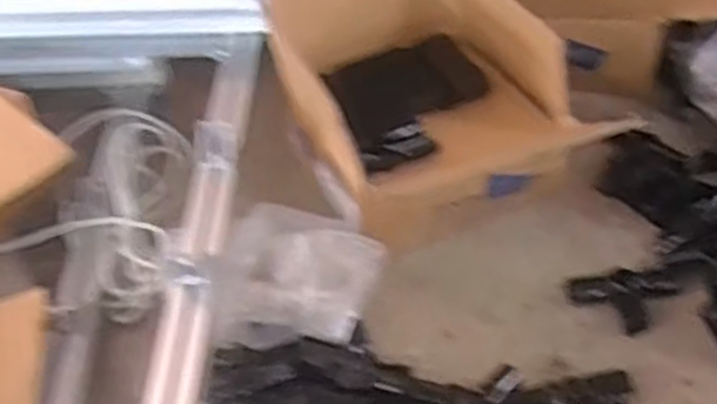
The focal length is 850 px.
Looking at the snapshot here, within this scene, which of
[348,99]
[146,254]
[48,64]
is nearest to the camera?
[146,254]

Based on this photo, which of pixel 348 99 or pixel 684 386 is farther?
pixel 348 99

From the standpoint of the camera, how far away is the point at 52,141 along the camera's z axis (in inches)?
43.63

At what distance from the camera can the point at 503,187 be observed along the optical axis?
42.01 inches

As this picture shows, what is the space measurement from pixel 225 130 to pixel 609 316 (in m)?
0.511

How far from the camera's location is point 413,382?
91.3cm

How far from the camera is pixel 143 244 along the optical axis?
108.0cm

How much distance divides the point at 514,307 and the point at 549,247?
0.129 m

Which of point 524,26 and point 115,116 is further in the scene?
point 115,116

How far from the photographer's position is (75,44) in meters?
1.345

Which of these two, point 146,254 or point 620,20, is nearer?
point 146,254

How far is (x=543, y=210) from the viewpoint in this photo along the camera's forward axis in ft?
3.616

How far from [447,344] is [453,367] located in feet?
0.118

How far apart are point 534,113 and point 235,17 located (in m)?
0.450

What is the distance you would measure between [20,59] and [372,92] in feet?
1.839

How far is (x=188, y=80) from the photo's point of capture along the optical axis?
4.572 ft

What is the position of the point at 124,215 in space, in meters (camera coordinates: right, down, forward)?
(-0.301, 0.017, 1.134)

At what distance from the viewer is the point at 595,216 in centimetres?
110.4

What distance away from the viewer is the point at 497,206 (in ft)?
3.511

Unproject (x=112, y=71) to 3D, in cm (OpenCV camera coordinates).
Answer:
(-37.7, -20.2, 134.4)

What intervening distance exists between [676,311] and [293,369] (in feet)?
1.486

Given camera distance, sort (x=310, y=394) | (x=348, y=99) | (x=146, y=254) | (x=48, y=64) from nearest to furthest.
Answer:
(x=310, y=394) < (x=146, y=254) < (x=348, y=99) < (x=48, y=64)

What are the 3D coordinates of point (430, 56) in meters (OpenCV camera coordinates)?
(0.107, -0.215, 1.252)
